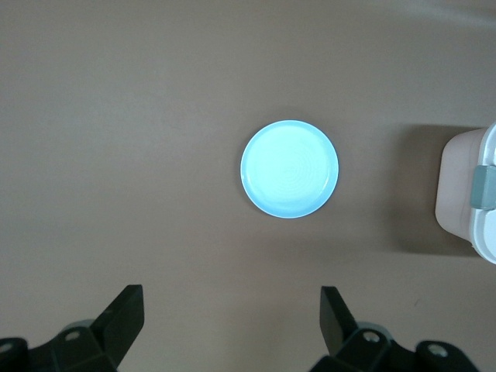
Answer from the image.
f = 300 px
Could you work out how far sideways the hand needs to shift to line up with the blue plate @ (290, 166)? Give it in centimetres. right 8.6 centimetres
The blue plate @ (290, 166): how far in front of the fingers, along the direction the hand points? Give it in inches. around 16.8 inches
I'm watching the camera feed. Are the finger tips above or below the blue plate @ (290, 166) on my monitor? below
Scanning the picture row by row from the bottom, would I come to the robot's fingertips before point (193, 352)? no
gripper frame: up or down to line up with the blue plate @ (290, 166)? up
